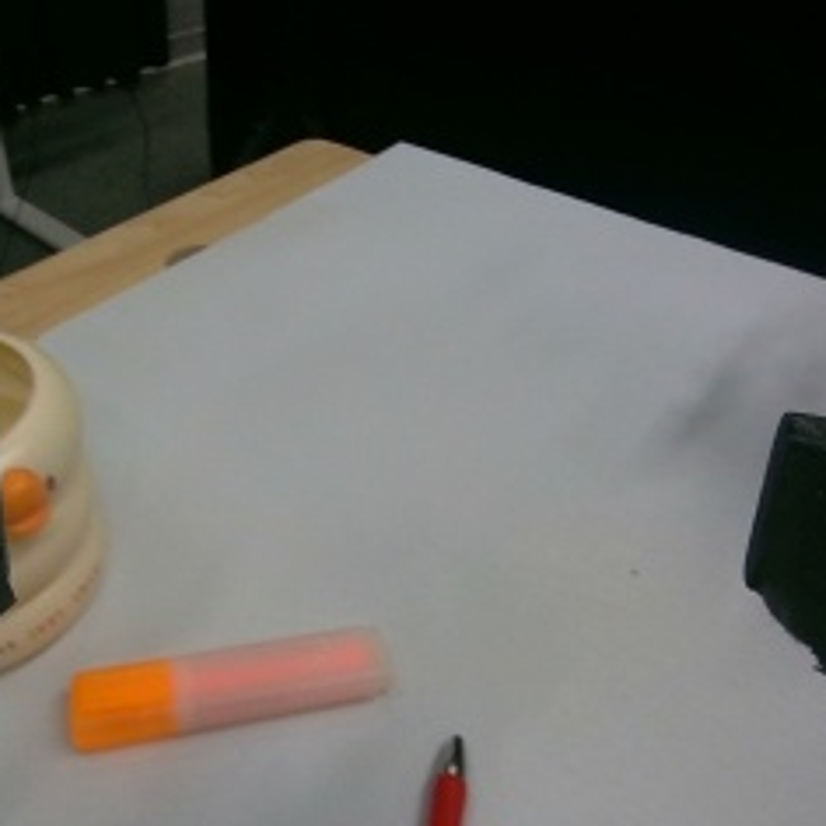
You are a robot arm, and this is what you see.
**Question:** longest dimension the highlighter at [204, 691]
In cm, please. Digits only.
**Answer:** 11.4

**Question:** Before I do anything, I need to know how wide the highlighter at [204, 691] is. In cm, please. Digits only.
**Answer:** 2.5

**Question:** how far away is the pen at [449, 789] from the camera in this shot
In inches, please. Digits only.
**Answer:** 9.8

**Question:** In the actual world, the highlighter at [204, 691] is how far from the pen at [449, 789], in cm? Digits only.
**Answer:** 8.9

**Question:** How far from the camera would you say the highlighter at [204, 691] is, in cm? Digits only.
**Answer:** 26.8

